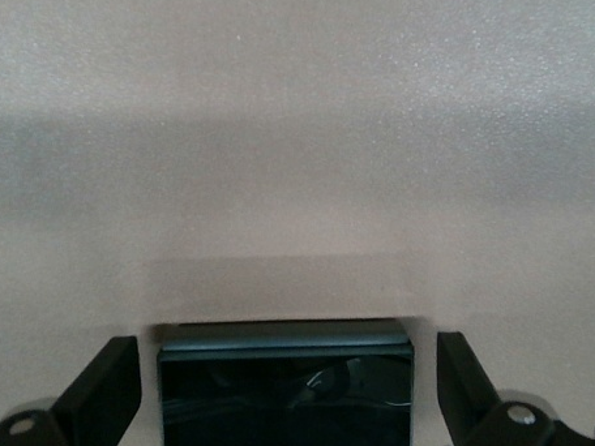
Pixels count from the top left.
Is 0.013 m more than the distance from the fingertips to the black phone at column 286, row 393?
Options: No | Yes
No
